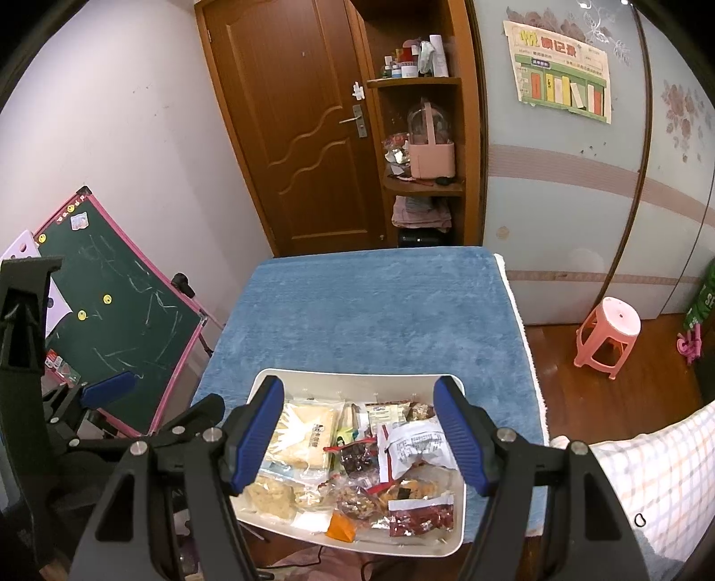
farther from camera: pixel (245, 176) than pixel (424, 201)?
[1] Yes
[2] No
1
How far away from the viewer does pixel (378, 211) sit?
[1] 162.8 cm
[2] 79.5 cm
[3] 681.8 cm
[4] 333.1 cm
1
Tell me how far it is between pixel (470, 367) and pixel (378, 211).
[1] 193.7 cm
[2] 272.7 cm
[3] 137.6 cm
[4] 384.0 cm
3
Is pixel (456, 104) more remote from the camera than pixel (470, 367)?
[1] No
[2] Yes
2
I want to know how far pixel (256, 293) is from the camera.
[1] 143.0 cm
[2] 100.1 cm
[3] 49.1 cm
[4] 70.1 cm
4
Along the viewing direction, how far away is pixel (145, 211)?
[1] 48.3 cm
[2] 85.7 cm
2
